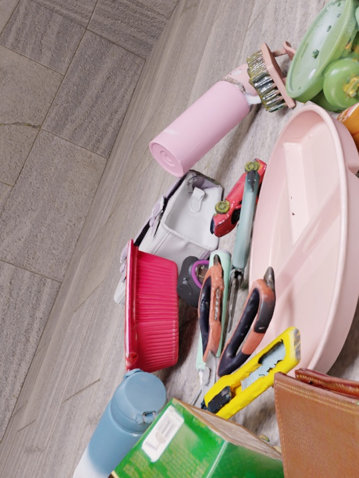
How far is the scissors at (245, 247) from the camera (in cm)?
64.2
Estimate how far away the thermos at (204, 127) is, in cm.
87.8
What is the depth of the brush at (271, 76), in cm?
81.9
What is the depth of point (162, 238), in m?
0.872
